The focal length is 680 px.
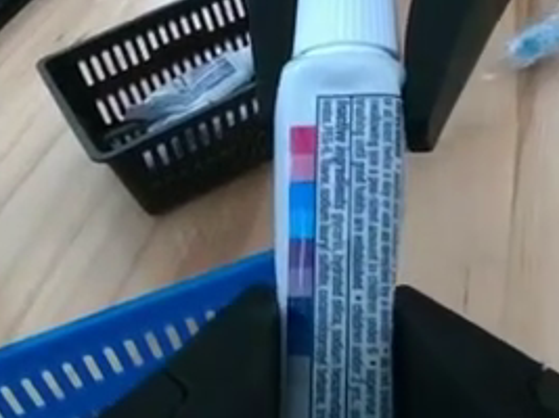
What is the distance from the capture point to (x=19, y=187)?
372 millimetres

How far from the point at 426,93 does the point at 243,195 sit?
232 millimetres

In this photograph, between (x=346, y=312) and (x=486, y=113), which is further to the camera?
(x=486, y=113)

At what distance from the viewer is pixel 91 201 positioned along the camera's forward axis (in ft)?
1.154

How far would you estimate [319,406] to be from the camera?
95mm

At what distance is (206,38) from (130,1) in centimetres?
16.5

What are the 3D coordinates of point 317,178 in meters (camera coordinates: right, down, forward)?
(0.005, -0.004, 0.099)

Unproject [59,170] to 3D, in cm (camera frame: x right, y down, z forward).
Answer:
(-12.3, -2.2, 37.7)

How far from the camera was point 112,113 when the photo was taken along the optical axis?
383 millimetres

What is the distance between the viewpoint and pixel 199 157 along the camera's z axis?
31.5 centimetres

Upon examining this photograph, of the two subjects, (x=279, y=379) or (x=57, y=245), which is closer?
(x=279, y=379)

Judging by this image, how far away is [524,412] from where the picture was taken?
0.214 ft

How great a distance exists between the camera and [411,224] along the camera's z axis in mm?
300

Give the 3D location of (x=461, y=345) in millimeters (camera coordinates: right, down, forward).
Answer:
(22, 16, 82)

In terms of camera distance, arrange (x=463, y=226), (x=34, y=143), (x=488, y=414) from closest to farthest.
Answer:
(x=488, y=414) → (x=463, y=226) → (x=34, y=143)

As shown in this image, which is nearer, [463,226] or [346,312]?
[346,312]

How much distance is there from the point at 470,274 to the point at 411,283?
0.93 inches

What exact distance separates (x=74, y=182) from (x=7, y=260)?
0.058 meters

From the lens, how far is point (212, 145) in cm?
31.4

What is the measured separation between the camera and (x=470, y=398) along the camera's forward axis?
0.235ft

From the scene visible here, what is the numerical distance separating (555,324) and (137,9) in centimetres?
38.6

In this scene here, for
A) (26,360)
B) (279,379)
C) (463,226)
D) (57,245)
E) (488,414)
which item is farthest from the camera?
(57,245)
